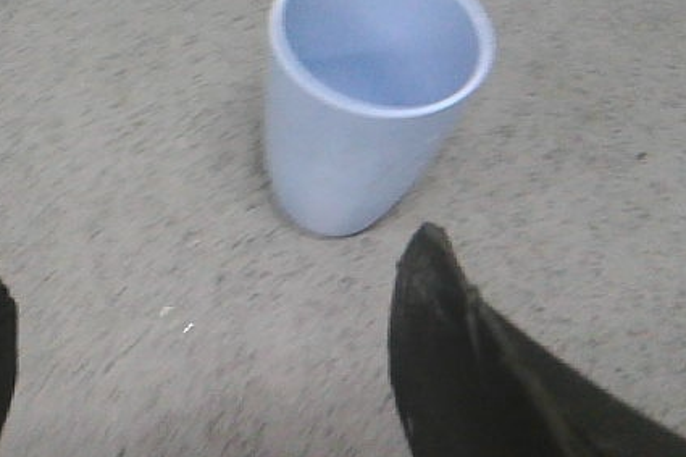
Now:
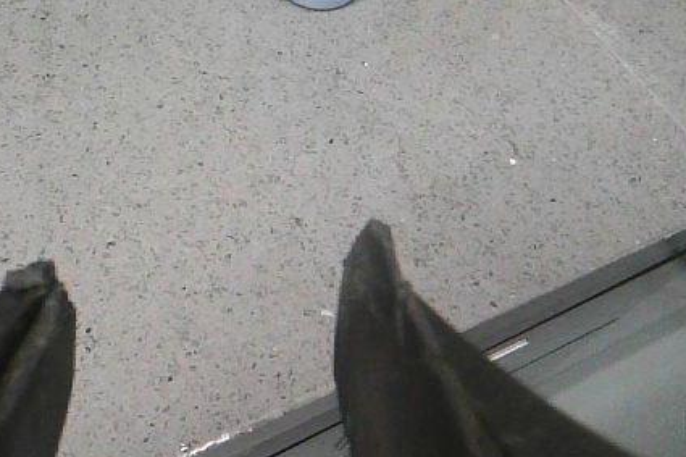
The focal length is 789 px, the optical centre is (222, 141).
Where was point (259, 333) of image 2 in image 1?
out of view
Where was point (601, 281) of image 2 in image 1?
out of view
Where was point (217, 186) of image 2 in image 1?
out of view
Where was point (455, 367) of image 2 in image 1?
on the gripper
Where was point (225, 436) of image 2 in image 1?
out of view
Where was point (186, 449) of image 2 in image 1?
out of view
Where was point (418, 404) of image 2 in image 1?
on the gripper
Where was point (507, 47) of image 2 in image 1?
out of view
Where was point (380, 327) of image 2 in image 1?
on the gripper
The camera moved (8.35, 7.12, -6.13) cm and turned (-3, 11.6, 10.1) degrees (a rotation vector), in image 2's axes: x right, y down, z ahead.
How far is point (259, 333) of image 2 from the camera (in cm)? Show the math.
In image 1: out of view, so can't triangulate
Depth by eye: about 34.4 cm
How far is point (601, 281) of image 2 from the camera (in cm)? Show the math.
In image 1: out of view, so can't triangulate
Depth by eye: about 40.2 cm
